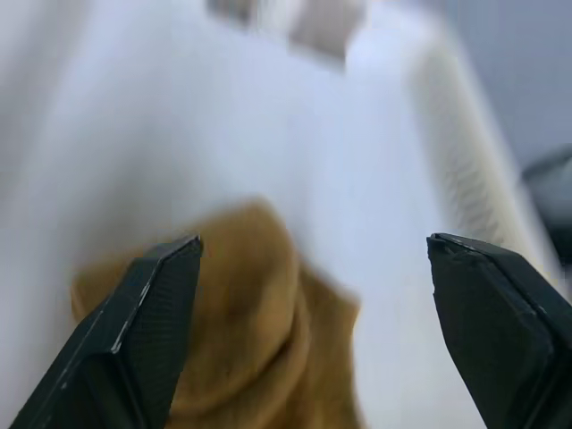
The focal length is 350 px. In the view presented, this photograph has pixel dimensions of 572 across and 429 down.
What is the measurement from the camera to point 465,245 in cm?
8.2

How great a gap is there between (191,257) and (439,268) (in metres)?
0.067

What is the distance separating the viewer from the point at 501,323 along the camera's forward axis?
0.066m

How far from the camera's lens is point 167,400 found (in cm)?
7.4

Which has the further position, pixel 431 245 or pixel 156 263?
pixel 431 245

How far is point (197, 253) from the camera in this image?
101mm

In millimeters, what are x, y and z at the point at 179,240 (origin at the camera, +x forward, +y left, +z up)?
(91, 27, -7)

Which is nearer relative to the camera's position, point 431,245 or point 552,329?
point 552,329

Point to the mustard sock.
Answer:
[241,340]

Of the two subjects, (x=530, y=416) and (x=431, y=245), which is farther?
(x=431, y=245)

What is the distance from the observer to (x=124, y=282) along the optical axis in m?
0.068

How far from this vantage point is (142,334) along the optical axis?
0.211 feet

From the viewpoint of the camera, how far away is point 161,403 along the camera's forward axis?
0.071 meters

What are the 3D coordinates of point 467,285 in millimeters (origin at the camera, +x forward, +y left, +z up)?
(78, -42, -16)

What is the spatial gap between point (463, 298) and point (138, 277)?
71 millimetres

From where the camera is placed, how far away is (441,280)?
0.307 ft

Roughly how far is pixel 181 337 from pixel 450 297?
0.066 metres
